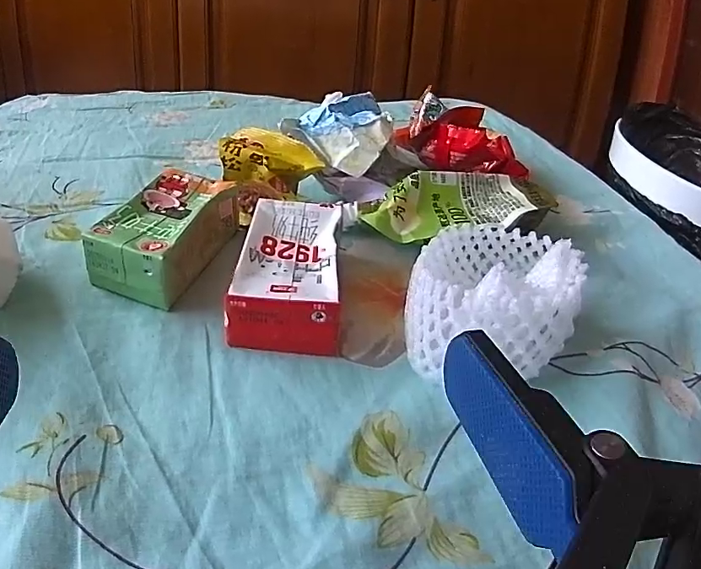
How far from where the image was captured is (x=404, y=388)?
0.221 m

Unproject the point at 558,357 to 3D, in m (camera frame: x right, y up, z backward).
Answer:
(0.103, -0.039, -0.241)

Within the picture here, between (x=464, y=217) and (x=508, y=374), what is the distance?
20.3 centimetres

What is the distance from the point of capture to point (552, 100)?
96.8 centimetres

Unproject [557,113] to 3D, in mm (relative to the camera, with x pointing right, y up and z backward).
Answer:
(445, 327, -985)

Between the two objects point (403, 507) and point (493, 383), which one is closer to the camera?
point (493, 383)

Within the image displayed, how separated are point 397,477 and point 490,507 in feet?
0.124

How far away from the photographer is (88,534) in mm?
144

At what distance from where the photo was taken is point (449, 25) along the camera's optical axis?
882 millimetres

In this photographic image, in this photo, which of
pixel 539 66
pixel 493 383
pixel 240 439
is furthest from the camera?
pixel 539 66

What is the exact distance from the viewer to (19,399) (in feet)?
0.585

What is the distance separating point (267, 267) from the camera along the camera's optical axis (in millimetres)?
234

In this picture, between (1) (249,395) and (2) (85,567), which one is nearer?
(2) (85,567)

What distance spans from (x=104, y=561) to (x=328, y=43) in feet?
3.094

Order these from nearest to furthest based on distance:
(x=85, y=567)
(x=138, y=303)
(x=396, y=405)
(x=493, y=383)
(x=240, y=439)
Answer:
(x=493, y=383) → (x=85, y=567) → (x=240, y=439) → (x=396, y=405) → (x=138, y=303)

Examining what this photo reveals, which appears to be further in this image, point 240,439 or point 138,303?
point 138,303

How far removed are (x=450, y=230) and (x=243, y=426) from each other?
12.4cm

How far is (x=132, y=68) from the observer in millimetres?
935

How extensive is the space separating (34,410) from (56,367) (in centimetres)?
2.6

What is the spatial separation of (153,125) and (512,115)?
0.796m

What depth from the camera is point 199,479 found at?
17.3 centimetres

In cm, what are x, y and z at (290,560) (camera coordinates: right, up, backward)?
(-1.4, -9.2, -15.4)

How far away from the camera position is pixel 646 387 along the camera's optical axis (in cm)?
22.6
